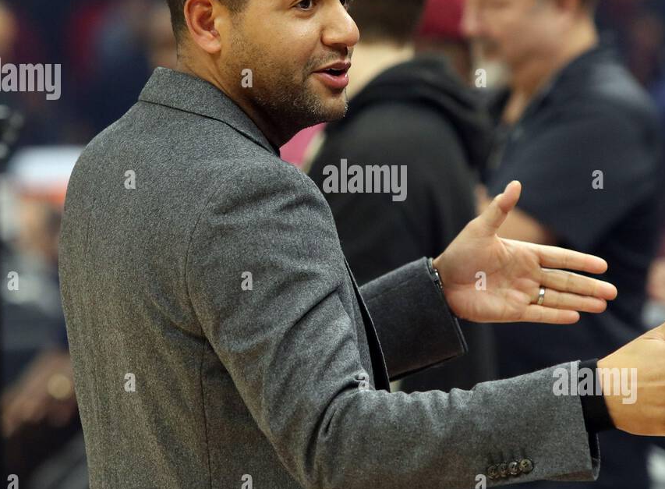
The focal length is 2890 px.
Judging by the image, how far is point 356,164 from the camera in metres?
5.37

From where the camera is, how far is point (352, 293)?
11.5ft

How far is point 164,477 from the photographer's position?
135 inches

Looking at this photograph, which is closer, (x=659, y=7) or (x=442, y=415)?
(x=442, y=415)

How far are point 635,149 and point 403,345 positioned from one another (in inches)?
102

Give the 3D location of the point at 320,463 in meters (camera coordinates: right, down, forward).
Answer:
(-0.01, 0.24, 3.11)

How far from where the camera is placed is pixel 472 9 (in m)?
7.27

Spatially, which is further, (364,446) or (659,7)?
(659,7)

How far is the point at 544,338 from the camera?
6.54 metres

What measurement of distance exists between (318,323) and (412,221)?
2.25 metres

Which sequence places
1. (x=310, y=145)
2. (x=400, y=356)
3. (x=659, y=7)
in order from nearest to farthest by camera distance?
(x=400, y=356), (x=310, y=145), (x=659, y=7)

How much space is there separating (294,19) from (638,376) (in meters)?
0.73

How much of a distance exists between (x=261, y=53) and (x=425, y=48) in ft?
11.8

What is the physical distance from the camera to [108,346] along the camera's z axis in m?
3.48

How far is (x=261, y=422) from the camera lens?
3161 mm

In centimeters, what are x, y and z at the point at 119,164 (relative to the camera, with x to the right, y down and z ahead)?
(-26, -10, 351)

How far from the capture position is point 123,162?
3.51 m

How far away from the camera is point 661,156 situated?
690cm

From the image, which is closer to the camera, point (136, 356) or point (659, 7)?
point (136, 356)

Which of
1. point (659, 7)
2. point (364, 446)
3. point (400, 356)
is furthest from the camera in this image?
point (659, 7)

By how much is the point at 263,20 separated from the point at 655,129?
3.41 m

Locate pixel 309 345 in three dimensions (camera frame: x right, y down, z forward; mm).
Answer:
(-25, 109, 3129)

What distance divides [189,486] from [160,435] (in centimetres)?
7
